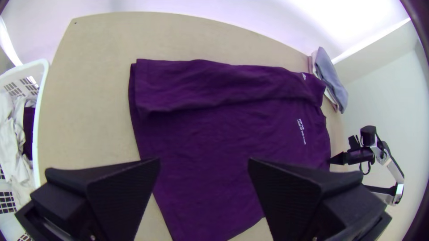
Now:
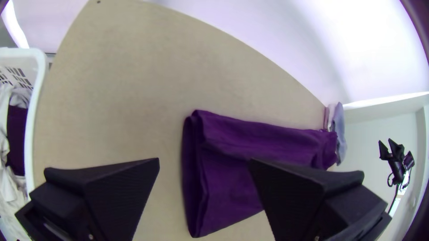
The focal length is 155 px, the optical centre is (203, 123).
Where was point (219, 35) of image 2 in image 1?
[159, 15]
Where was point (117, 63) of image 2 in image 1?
[89, 49]
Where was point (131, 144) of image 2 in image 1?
[97, 89]
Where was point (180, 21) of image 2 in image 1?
[128, 16]
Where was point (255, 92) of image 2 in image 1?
[198, 43]
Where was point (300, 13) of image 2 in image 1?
out of view
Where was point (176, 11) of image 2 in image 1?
[125, 11]
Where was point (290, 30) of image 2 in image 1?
out of view
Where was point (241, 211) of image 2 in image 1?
[200, 141]
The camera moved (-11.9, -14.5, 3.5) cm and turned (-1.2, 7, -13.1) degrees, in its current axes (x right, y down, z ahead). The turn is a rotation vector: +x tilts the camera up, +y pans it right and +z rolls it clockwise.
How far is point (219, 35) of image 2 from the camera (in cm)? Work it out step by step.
Match in image 1: (159, 15)
Lens distortion: too large to triangulate
Depth by eye ≈ 27.8 cm
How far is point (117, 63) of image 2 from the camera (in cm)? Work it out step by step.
Match in image 1: (89, 49)
Lens distortion: too large to triangulate
Depth by eye ≈ 17.7 cm
